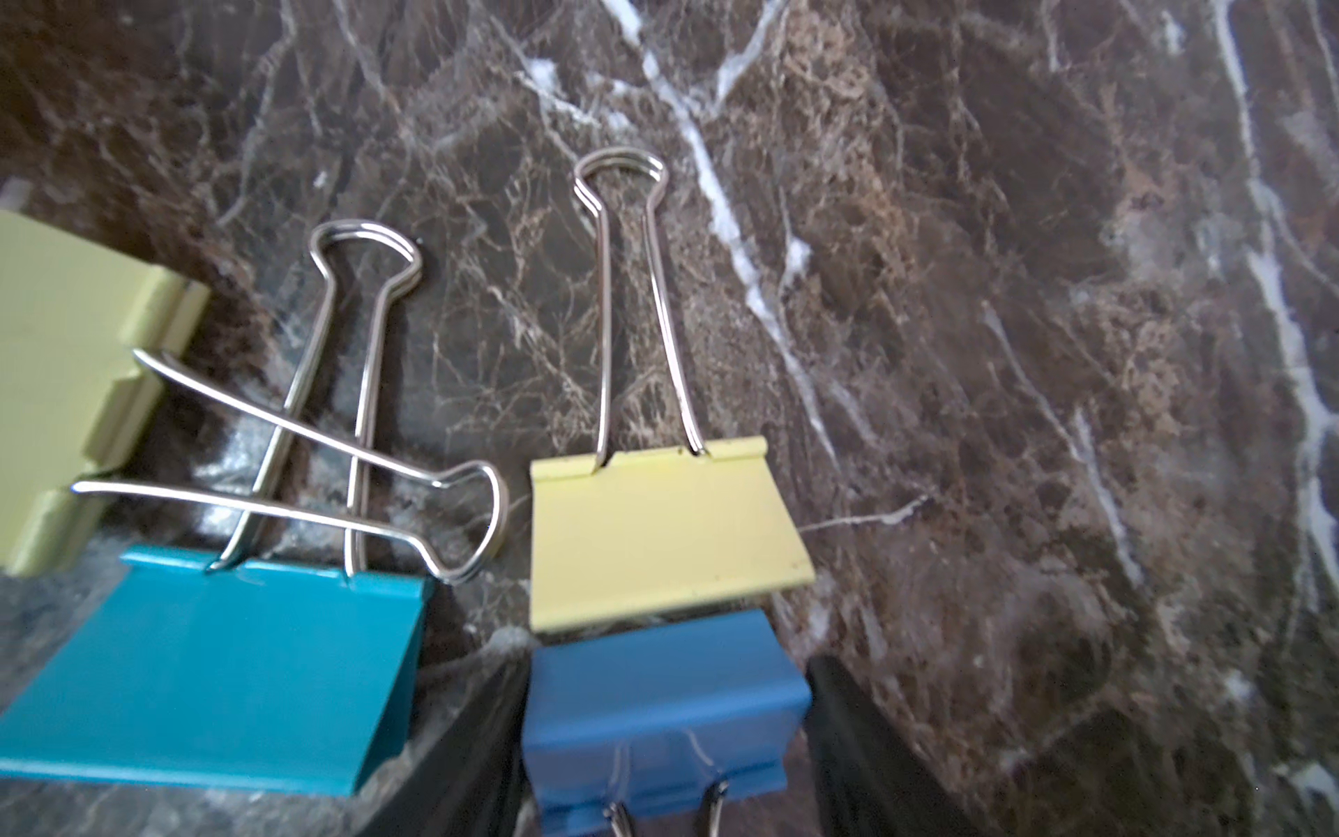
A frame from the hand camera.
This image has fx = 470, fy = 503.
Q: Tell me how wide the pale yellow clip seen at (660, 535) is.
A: Roughly 1.3 inches
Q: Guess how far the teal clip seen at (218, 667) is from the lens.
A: Roughly 3.1 inches
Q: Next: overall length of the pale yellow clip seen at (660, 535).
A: Roughly 2.0 inches
